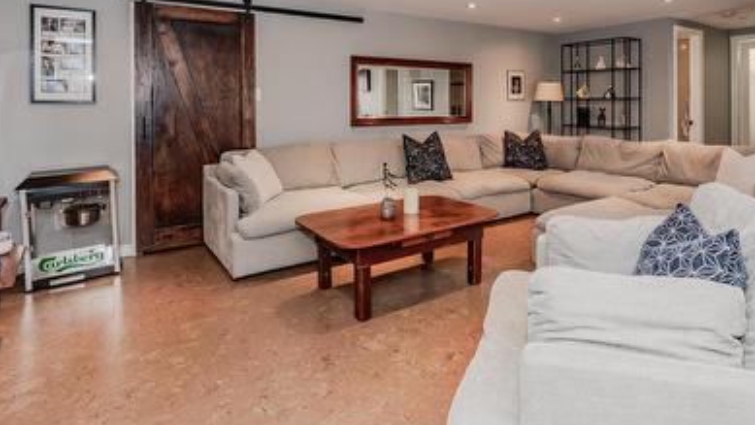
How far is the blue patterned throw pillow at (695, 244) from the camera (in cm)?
147.6
